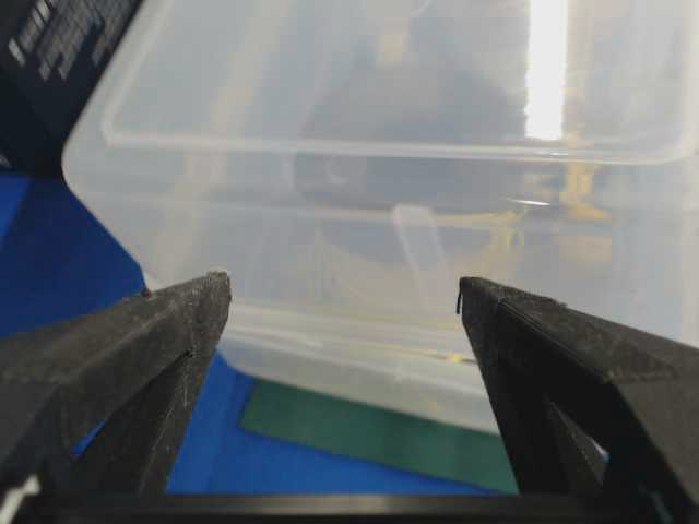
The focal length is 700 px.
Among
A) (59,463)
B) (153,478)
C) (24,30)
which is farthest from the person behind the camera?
(24,30)

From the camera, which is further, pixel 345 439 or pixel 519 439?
pixel 345 439

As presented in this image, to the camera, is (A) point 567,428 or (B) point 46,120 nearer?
(A) point 567,428

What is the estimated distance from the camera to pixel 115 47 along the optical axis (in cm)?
35.8

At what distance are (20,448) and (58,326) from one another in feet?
0.098

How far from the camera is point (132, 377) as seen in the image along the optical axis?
0.362ft

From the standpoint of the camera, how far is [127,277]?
336 millimetres

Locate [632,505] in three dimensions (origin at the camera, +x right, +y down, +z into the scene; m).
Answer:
(0.036, 0.030, 0.084)

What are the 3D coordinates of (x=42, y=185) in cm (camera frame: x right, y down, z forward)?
(-15.6, -3.8, 36.6)

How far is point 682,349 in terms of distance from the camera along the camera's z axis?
0.103 metres

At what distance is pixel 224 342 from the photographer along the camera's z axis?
0.857 feet

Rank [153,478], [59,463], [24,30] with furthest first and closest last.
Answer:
[24,30]
[153,478]
[59,463]

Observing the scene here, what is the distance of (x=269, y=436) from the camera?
11.66 inches

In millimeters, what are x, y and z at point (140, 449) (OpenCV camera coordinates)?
(-36, 35, 127)

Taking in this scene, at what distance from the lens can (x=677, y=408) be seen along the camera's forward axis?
8.8cm

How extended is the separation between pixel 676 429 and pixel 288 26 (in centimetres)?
30.3

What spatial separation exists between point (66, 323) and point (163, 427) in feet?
0.092

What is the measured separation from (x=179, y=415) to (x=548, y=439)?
0.230 feet

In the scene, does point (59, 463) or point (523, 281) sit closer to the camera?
point (59, 463)

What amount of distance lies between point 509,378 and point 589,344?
3.4cm

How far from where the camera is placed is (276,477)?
0.948ft

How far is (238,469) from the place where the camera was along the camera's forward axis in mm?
290

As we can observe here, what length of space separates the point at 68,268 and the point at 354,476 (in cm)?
17.3
